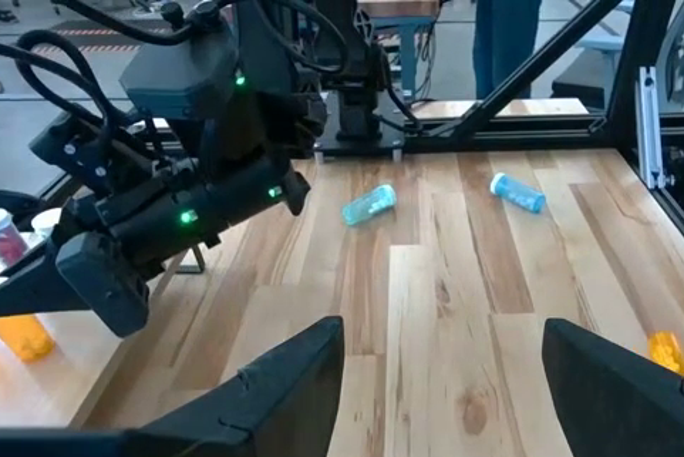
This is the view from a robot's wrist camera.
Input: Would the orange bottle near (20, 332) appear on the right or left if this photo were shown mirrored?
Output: right
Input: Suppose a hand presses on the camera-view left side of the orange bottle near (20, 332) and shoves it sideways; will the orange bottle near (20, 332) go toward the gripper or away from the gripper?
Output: toward the gripper
